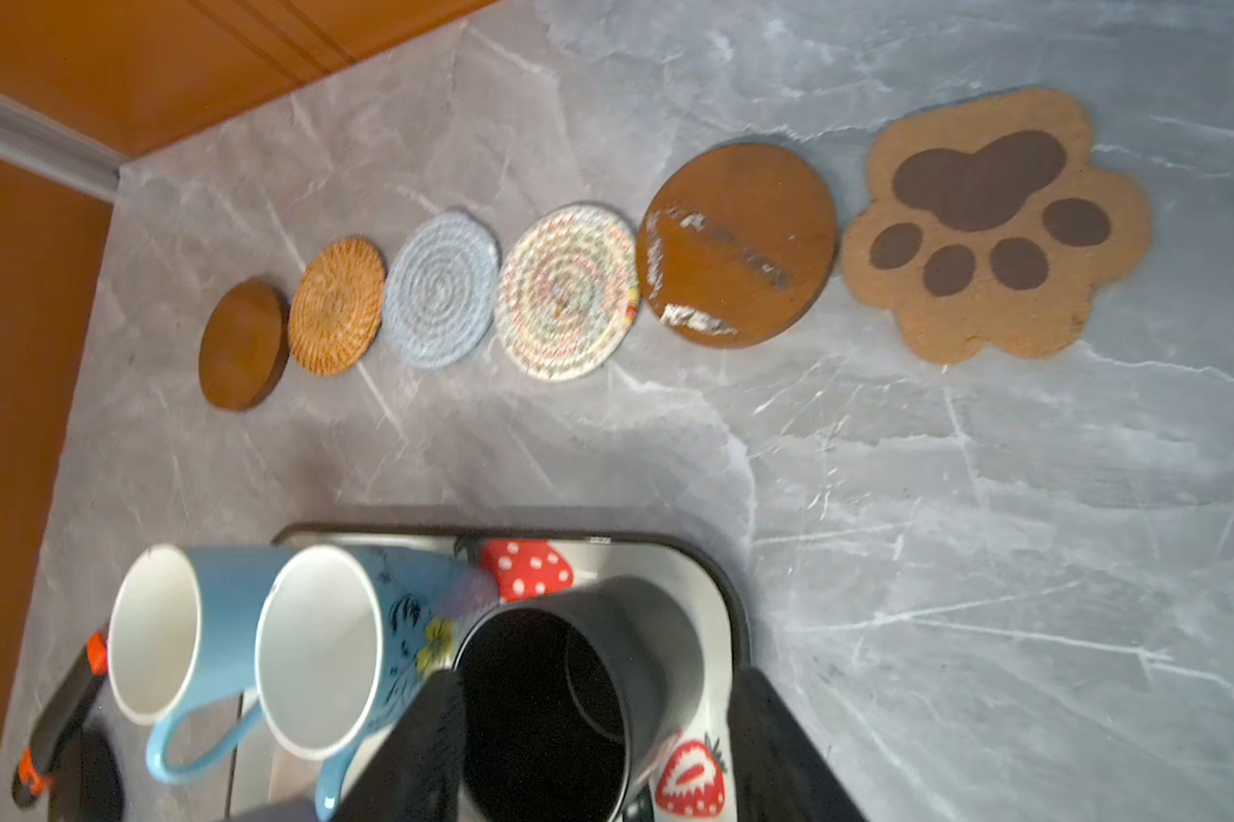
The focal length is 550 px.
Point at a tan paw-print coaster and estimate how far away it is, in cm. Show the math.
Position in the image: (987, 241)
Edge pixels: (966, 103), (1020, 355)
Apparent size = √((1020 − 966)² + (355 − 103)²) = 258 px
Actual size ≈ 11.8 cm
Distance from the camera = focal length × actual size / apparent size = 550 × 11.8 / 258 = 25.2 cm
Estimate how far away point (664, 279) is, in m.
0.314
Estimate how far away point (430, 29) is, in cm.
49.8
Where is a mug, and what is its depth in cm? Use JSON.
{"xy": [166, 631], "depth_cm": 31.5}
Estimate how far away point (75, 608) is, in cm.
53.1
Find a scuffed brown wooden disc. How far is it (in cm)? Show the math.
Position in the image: (735, 248)
Edge pixels: (683, 336), (791, 152)
Apparent size = √((791 − 683)² + (336 − 152)²) = 213 px
Actual size ≈ 10.9 cm
Distance from the camera = focal length × actual size / apparent size = 550 × 10.9 / 213 = 28.1 cm
